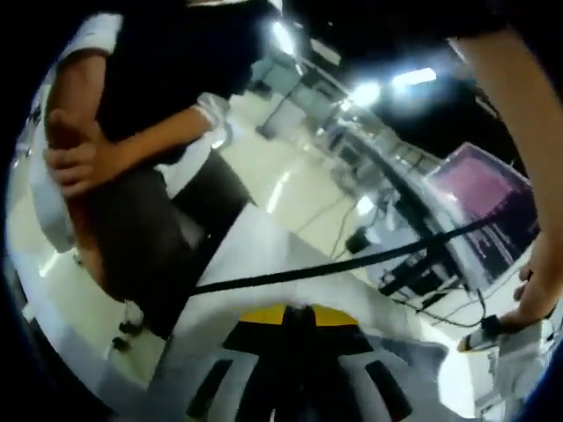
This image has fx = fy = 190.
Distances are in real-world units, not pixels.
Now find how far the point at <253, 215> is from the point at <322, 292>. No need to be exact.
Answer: Approximately 10cm.
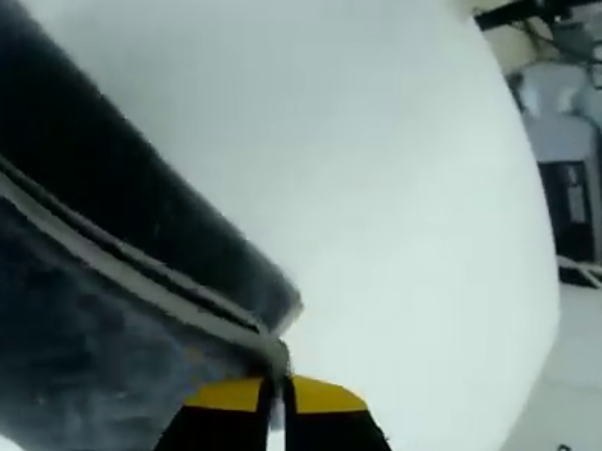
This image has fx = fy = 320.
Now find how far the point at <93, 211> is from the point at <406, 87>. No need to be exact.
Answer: Approximately 25cm.
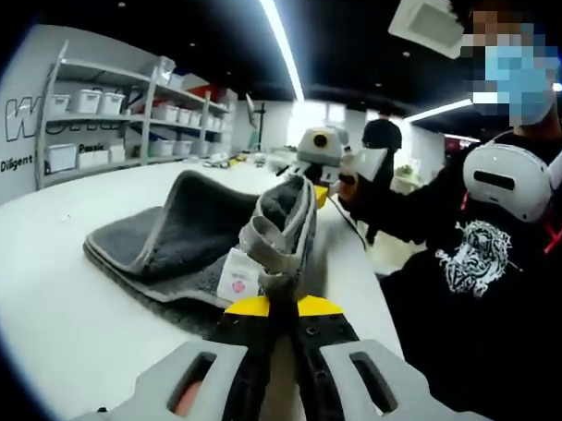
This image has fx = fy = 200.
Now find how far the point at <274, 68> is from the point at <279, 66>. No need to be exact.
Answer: Approximately 14cm.
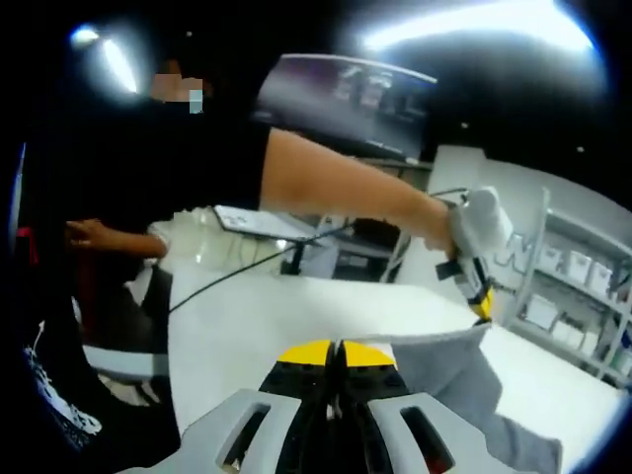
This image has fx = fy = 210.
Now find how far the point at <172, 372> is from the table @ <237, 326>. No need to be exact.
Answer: Approximately 14cm.
